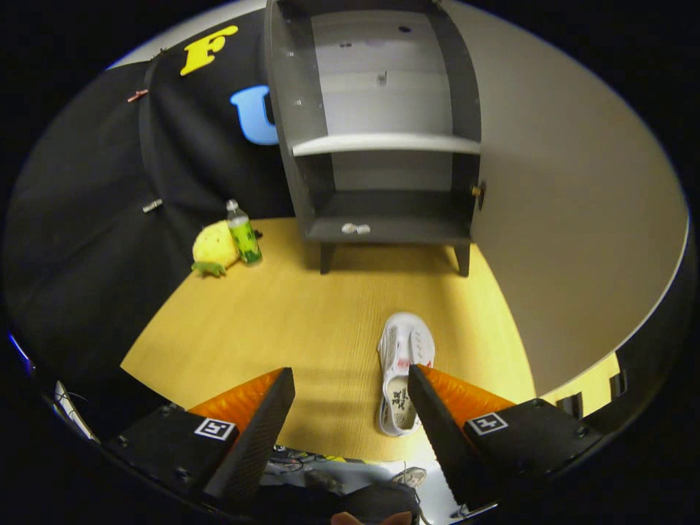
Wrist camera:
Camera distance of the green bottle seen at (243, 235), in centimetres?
55.4 cm
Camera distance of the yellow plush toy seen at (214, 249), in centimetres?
57.0 cm
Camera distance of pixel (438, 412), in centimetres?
7.8 cm
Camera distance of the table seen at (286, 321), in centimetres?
44.5 cm
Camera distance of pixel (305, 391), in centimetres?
31.7 cm
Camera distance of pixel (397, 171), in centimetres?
63.4 cm
